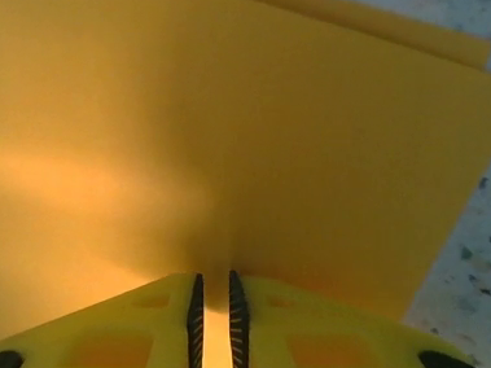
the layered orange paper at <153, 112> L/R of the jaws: left
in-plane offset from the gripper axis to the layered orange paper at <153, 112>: 0.011 meters to the left, 0.032 meters up
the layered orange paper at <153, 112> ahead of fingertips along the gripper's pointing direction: 0.012 meters
